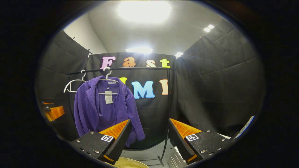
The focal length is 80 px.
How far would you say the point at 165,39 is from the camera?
7.285 feet

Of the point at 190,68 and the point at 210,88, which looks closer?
the point at 210,88

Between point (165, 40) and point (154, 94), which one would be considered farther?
point (165, 40)

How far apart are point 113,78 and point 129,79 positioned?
0.694m

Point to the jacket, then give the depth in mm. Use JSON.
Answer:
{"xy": [105, 109], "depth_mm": 386}

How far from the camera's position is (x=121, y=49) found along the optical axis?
9.125ft

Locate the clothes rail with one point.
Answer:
[169,104]

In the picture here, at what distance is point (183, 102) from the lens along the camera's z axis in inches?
39.62

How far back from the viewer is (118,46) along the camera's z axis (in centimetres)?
246.2

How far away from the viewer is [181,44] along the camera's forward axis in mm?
2441

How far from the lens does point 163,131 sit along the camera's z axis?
105.2 cm

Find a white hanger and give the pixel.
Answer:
(107, 79)

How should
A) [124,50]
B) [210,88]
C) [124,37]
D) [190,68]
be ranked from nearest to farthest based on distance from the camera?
[210,88]
[190,68]
[124,37]
[124,50]

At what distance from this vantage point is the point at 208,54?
0.562m

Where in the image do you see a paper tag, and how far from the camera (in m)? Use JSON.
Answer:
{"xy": [108, 96], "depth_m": 0.424}

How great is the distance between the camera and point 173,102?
3.802ft

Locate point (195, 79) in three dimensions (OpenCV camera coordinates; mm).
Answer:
(594, -88, 843)

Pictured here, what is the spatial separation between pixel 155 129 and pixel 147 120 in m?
0.243

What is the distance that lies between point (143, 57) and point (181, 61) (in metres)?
0.715

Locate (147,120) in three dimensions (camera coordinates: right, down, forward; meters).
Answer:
(-0.047, 0.590, 1.015)

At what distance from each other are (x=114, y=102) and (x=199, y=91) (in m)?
0.898
